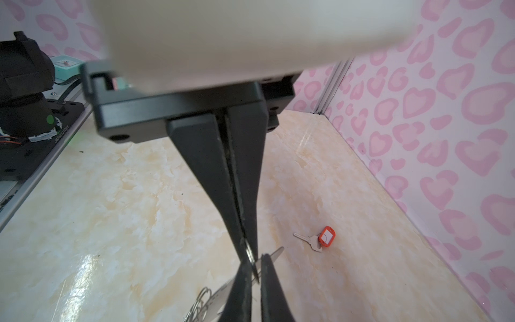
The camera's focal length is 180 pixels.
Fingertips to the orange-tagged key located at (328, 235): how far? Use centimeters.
28.3 cm.

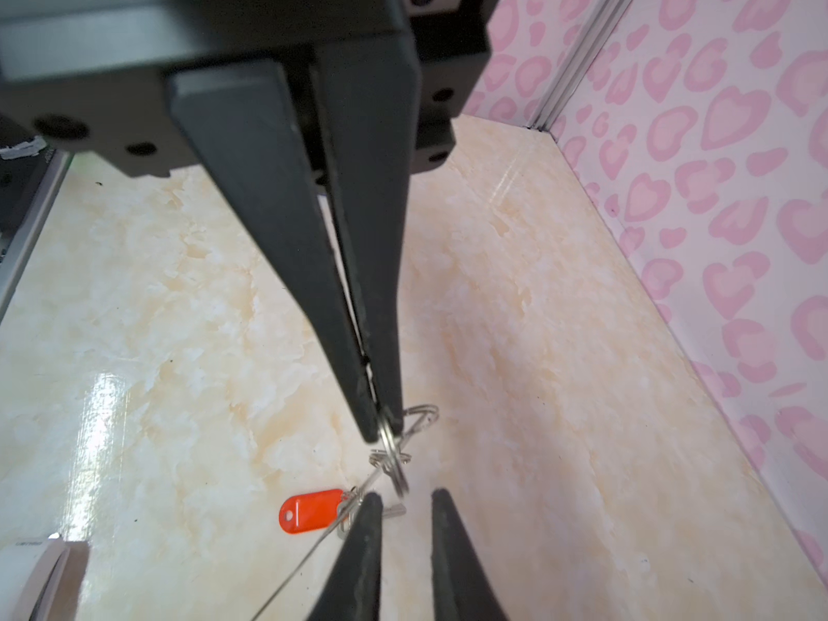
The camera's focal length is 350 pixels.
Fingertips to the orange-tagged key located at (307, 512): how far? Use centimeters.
18.5 cm.

